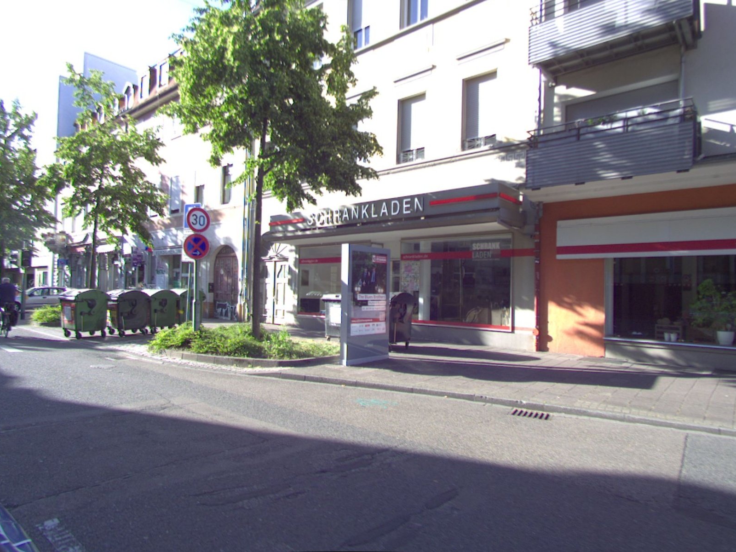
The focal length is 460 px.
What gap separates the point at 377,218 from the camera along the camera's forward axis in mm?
13515

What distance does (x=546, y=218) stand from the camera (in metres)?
11.8

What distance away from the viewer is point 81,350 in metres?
10.9

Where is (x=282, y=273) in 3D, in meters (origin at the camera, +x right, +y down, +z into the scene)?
(-3.99, -0.09, 21.20)

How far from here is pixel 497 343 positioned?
12.5m

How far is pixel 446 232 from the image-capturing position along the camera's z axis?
42.7 feet

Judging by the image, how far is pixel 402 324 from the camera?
11.4 metres

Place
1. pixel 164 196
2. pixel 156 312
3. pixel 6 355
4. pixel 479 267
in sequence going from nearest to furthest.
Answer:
pixel 6 355 < pixel 156 312 < pixel 479 267 < pixel 164 196

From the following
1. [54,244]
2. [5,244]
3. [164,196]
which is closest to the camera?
[164,196]

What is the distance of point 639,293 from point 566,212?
637 centimetres

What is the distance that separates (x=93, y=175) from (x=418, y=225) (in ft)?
43.6

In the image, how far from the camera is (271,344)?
1129 centimetres

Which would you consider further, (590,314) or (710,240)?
(590,314)

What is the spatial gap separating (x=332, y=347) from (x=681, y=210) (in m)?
8.24

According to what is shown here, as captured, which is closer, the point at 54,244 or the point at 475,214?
the point at 475,214

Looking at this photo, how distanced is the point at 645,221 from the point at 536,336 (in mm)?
3510

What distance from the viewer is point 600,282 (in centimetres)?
1095

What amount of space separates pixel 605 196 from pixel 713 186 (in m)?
1.97

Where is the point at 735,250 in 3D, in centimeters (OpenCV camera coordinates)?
(722, -49, 935)

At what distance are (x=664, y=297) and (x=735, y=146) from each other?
7.17 metres

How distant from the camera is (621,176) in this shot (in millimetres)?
9433

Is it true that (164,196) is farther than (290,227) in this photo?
Yes

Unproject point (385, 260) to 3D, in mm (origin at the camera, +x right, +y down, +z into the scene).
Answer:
(370, -331, 10178)
